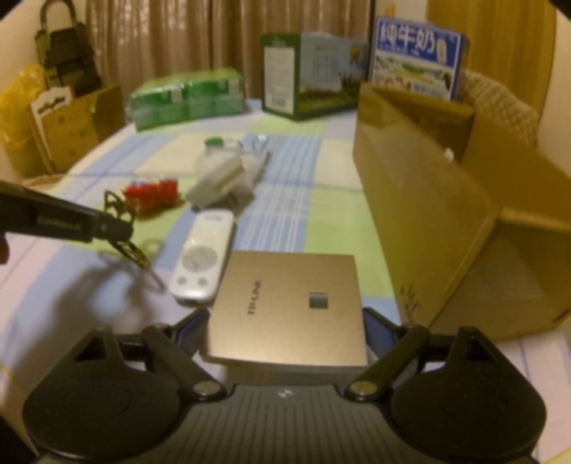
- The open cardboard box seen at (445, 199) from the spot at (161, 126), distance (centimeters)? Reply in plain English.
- Estimated: 61.1 cm.
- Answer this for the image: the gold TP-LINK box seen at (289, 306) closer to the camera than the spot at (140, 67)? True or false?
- True.
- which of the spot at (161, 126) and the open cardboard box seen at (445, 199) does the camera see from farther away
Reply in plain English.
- The spot at (161, 126), it's more distant.
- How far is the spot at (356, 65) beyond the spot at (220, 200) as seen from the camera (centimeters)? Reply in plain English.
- My estimate is 24.1 cm.
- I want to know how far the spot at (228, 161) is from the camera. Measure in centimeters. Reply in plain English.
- Approximately 27.8 cm.
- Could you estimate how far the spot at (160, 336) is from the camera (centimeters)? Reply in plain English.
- Its depth is about 8.2 cm.
